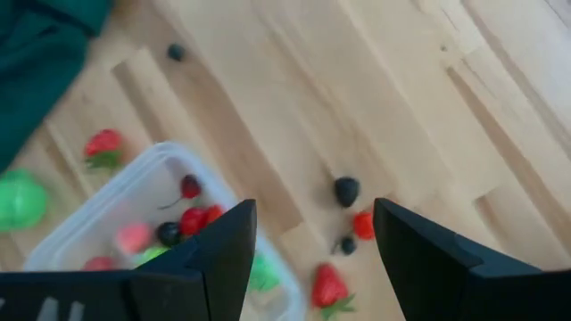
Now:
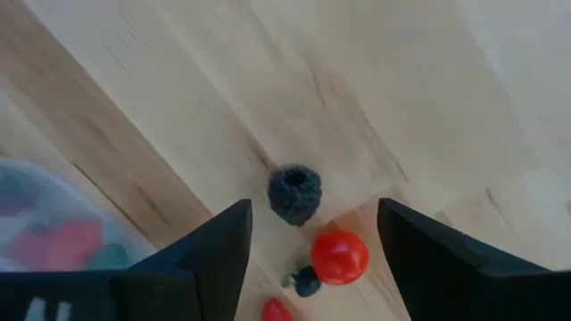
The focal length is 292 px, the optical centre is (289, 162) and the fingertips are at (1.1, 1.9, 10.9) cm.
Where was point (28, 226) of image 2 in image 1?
[189, 209]
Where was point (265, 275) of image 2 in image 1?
[320, 246]
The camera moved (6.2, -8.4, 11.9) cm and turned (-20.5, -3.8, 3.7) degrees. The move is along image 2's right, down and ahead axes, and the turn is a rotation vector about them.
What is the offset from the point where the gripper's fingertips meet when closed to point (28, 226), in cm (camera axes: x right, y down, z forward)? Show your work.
Match in image 1: (189, 209)
Lens distortion: small
Without the rotation = (189, 209) rotated by (20.5, 3.8, -3.7) degrees = (210, 109)
Parallax in x = 210 - 28 = 182 px
Pixels from centre = 210 - 289 = -79 px
Depth = (focal length * move right - pixels from centre * move ahead) / parallax = (292 * 6.2 - (-79) * 11.9) / 182 = (1810.4 - (-940.1)) / 182 = 2750.5 / 182 = 15.1 cm
Right of the camera ~ -13.8 cm
Down from the camera ~ 3.4 cm
From the fingertips = (right, down, depth) - fingertips = (-13.8, 3.4, 15.1) - (1.1, 1.9, 10.9) = (-14.9, 1.5, 4.2) cm
Would closing now pinch that exact spot? no
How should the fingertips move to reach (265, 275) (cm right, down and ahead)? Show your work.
Match in image 1: (320, 246)
Lens distortion: small
Without the rotation = (320, 246) rotated by (20.5, 3.8, -3.7) degrees = (340, 137)
Parallax in y = 137 - 275 = -138 px
Pixels from centre = 137 - 162 = -25 px
Depth = (focal length * move down - pixels from centre * move ahead) / parallax = (292 * (-8.4) - (-25) * 11.9) / (-138) = (-2452.8 - (-297.5)) / (-138) = -2155.3 / (-138) = 15.6 cm
Right of the camera = (x - centre x) * depth / focal length = (265 - 289) * 15.6 / 292 = -1.3 cm
Down from the camera = (y - centre y) * depth / focal length = (275 - 162) * 15.6 / 292 = 6.0 cm
From the fingertips = (right, down, depth) - fingertips = (-1.3, 6.0, 15.6) - (1.1, 1.9, 10.9) = (-2.4, 4.1, 4.7) cm
Would closing now pinch that exact spot? no
